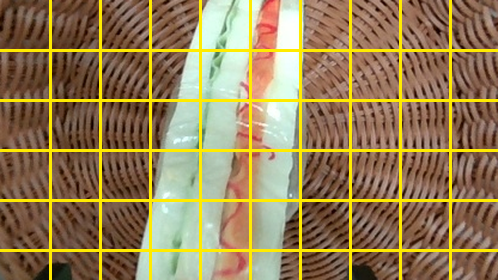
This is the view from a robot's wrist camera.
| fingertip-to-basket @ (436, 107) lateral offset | Right by 11.3 cm. |
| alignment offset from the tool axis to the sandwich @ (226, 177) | Right by 0.5 cm / up by 3.3 cm. |
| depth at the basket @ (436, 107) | 24.7 cm. |
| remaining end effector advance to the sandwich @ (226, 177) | 0.6 cm. |
